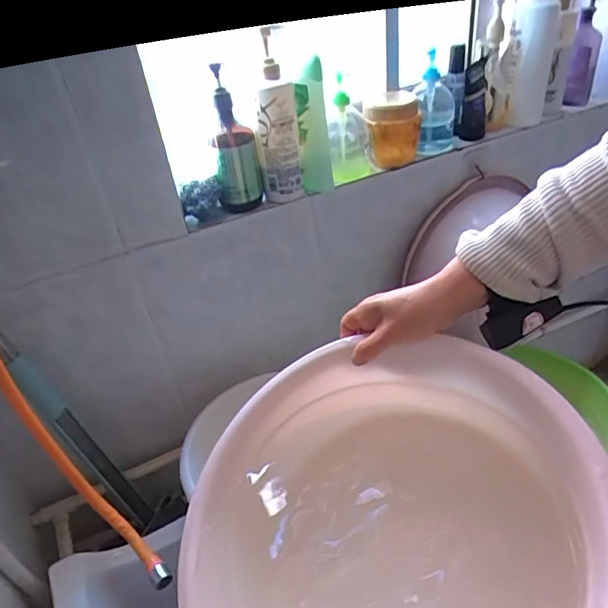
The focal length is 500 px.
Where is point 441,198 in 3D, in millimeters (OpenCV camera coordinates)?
(264, -203, 957)

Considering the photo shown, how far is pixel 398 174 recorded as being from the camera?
0.894 meters

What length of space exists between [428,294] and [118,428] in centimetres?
60.9

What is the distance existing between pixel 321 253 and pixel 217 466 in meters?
0.472

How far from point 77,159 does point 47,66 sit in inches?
5.42

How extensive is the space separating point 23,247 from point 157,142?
22.2 cm

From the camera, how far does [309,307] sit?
93.8 cm

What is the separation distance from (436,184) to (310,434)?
1.924 feet

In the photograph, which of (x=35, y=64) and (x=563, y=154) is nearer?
(x=35, y=64)

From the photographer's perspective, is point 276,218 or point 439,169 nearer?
point 276,218

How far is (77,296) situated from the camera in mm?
723

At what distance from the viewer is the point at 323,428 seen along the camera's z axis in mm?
558

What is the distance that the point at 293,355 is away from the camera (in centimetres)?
97.2

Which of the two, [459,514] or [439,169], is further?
[439,169]

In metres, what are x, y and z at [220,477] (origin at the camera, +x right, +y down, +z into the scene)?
(-0.084, 0.175, 0.503)

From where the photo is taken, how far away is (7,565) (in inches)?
26.30

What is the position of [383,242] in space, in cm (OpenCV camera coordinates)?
(15.0, -11.6, 94.3)

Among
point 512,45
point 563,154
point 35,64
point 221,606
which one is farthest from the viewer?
point 563,154

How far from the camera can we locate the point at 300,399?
0.531 metres

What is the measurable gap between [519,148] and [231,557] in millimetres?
882

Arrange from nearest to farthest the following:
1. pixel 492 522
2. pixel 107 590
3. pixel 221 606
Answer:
1. pixel 221 606
2. pixel 492 522
3. pixel 107 590

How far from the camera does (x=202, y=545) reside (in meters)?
0.463

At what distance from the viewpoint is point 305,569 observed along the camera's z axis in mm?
477
